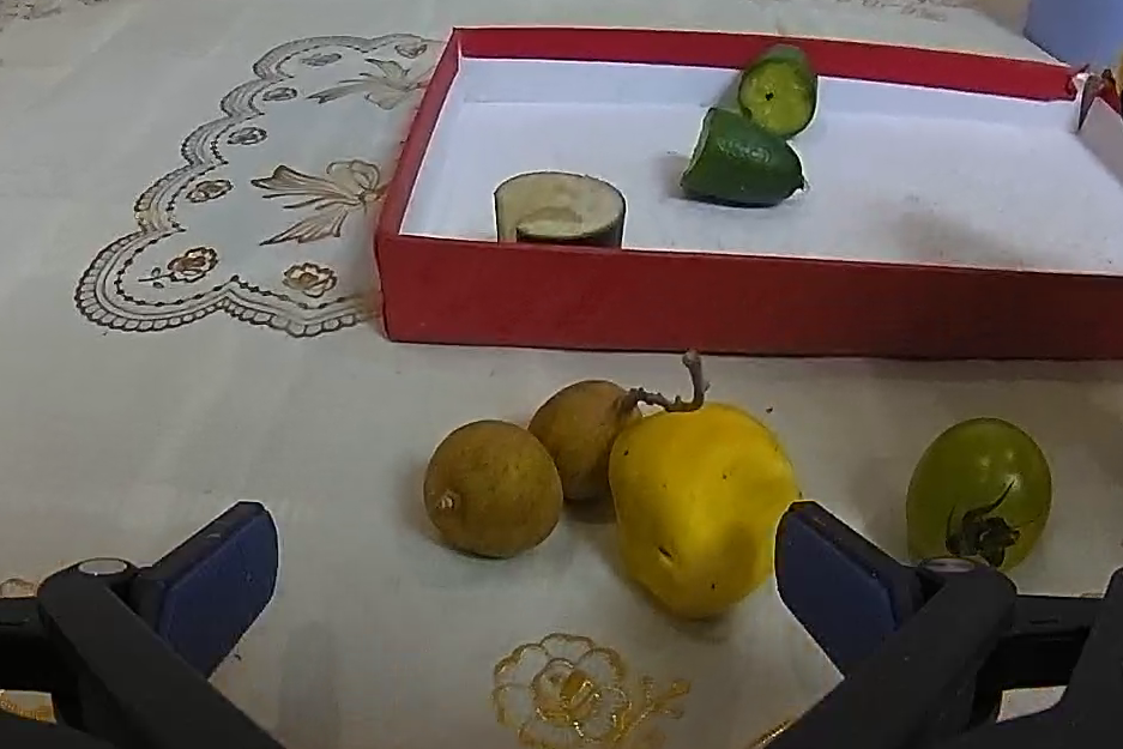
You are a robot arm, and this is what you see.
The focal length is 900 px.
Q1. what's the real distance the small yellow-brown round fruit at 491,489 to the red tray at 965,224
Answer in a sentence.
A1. It comes to 0.23m.

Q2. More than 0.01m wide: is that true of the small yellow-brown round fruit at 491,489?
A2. Yep

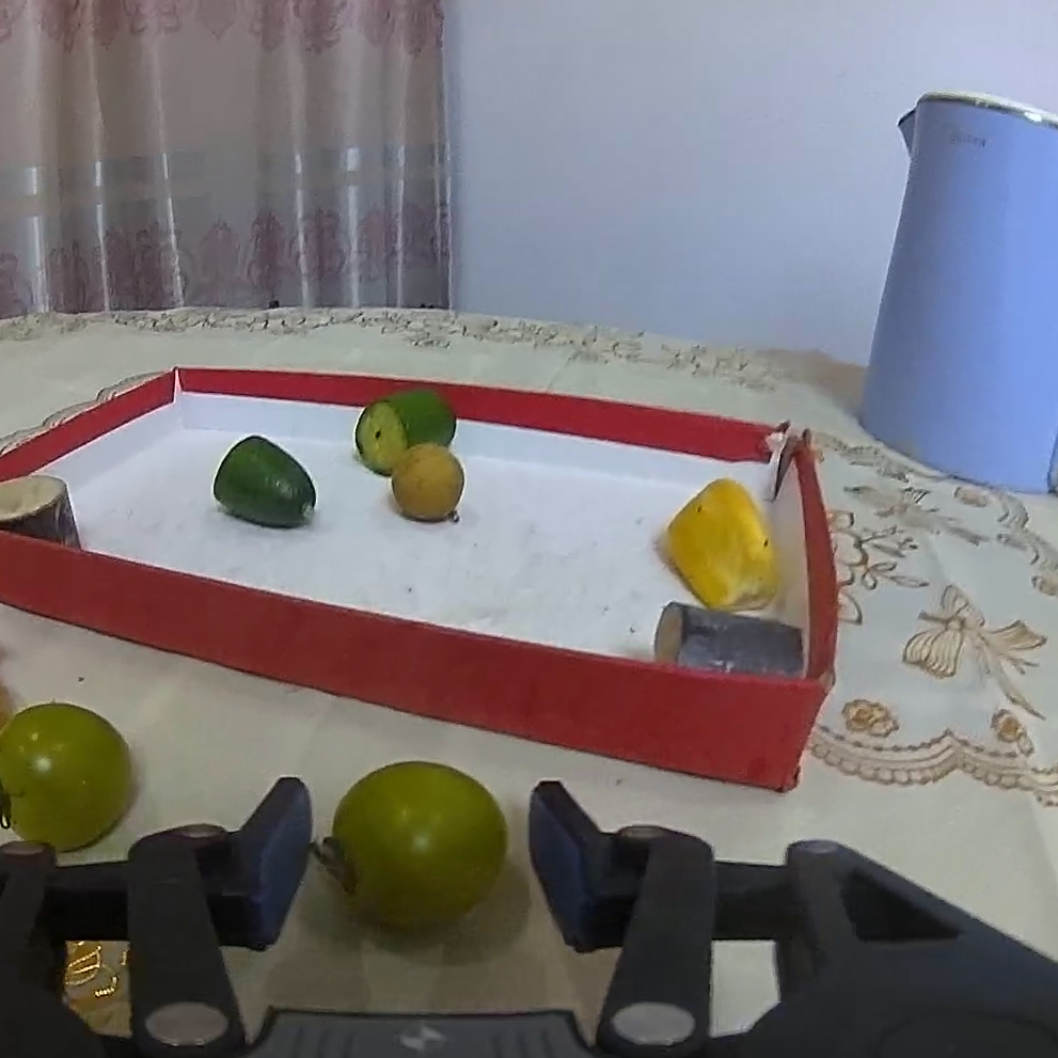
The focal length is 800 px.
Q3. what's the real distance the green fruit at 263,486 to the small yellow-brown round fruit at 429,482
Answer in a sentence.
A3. It comes to 0.06m.

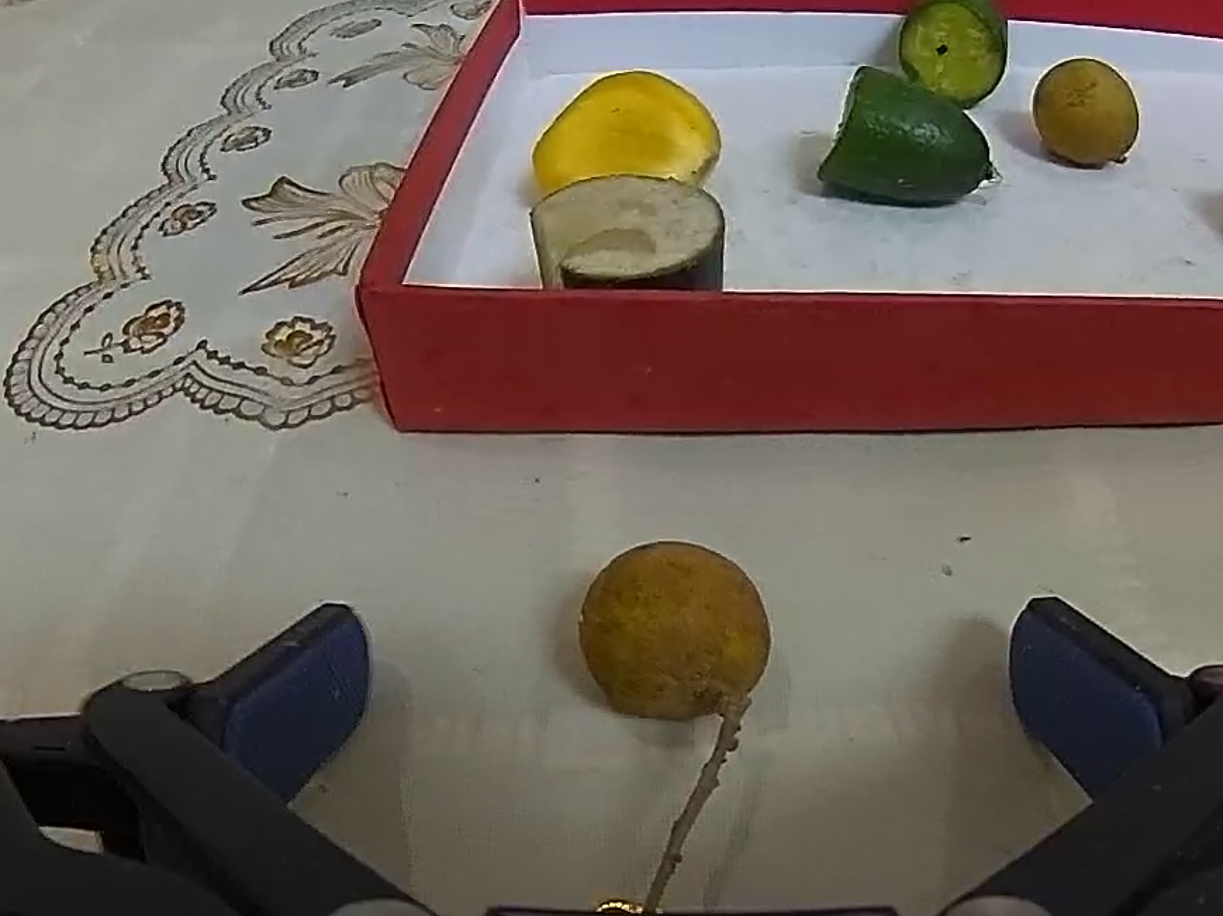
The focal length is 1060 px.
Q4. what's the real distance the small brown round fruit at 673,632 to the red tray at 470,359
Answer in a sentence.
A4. It comes to 0.07m.

